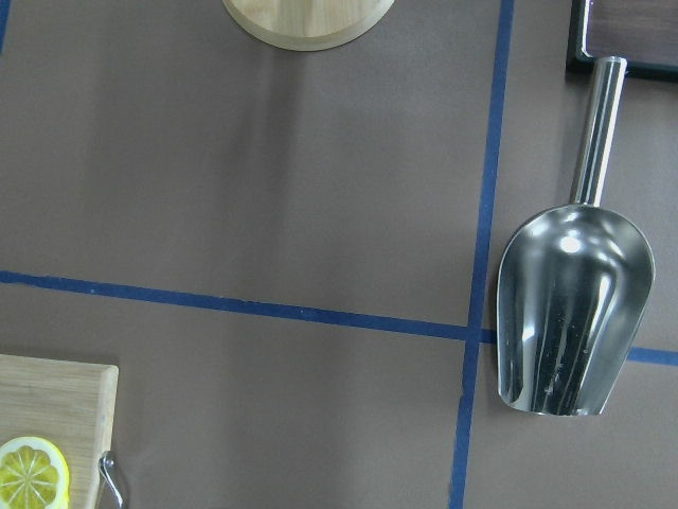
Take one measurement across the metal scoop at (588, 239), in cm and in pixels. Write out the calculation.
Real span ≈ 8.1 cm
Opposite edges: (528, 221), (651, 258)
Span in pixels = √((651 - 528)² + (258 - 221)²) = 128 px
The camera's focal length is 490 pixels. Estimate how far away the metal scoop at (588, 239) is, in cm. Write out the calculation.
Depth = focal length × real span / span in pixels = 490 × 8.1 / 128 = 31.0 cm
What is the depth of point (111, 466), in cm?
36.1
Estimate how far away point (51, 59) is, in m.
0.39
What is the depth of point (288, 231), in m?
0.37
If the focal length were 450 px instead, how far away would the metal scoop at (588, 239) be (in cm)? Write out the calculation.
Depth = focal length × real span / span in pixels = 450 × 8.1 / 128 = 28.5 cm
